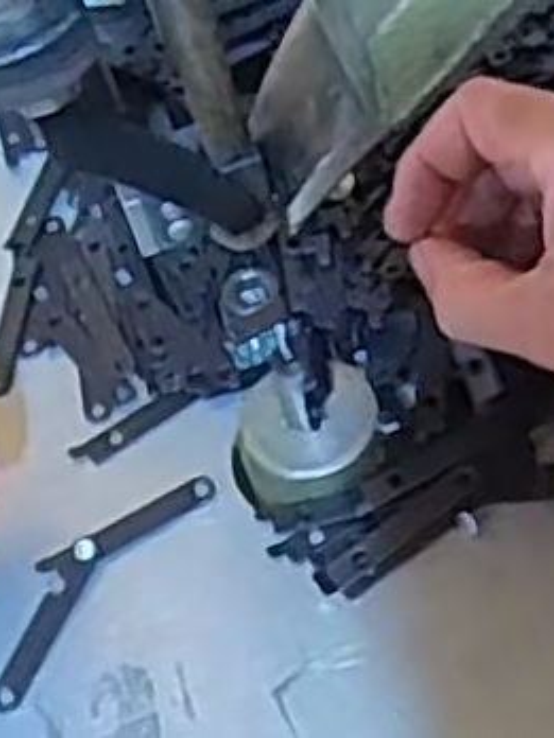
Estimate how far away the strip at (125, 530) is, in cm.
39.2
